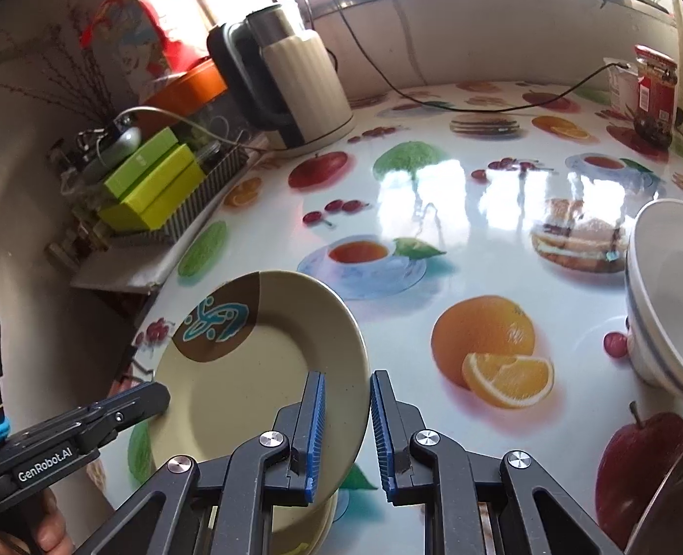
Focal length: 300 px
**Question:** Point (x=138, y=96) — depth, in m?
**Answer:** 0.447

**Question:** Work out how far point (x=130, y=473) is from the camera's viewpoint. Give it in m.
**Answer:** 0.185

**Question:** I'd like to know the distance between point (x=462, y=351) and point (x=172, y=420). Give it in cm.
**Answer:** 18.2

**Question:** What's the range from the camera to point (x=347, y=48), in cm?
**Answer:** 47.0

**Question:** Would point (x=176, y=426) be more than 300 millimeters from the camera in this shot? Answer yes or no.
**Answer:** no

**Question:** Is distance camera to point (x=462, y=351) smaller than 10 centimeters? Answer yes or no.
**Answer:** no

